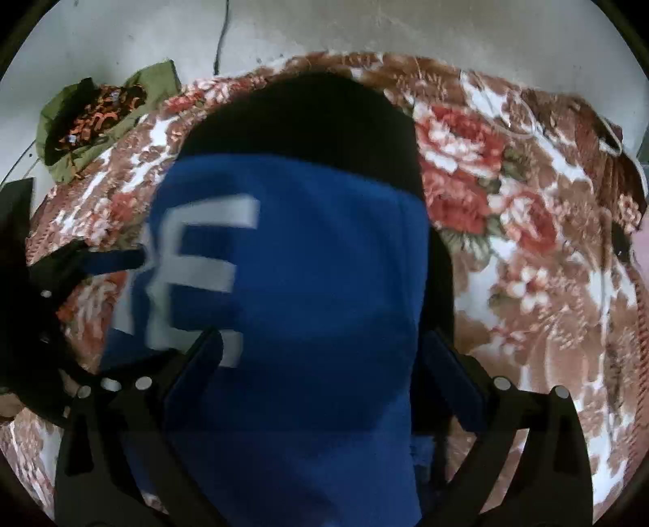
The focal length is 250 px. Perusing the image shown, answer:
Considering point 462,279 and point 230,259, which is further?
point 462,279

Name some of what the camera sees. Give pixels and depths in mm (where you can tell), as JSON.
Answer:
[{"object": "pale floor", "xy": [365, 28]}, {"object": "garment", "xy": [316, 304], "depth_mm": 125}]

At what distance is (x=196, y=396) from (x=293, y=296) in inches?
2.72

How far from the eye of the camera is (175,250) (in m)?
0.139

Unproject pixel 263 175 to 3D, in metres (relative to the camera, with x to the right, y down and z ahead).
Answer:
(-0.038, -0.053, 0.143)

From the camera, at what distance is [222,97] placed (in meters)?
0.483

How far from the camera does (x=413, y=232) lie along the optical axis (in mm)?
144

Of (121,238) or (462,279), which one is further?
(121,238)

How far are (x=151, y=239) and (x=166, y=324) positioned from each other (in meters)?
0.078

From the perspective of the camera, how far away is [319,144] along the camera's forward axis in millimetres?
149

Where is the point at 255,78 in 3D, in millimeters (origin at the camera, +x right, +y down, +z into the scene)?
(-174, -456, 476)

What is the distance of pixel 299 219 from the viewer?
137 mm

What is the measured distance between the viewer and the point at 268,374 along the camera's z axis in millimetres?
110

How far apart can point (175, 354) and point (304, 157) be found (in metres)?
0.143

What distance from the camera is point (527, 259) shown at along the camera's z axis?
228 mm

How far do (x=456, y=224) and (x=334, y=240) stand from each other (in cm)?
19.7

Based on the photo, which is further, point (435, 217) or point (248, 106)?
point (435, 217)

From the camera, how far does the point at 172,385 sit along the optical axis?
0.063 metres
